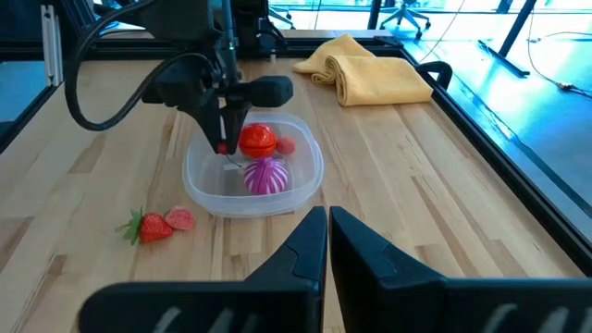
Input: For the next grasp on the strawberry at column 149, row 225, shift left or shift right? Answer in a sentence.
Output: For alignment with the strawberry at column 149, row 225, the direction of travel is left.
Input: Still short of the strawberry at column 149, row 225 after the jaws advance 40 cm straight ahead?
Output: No.
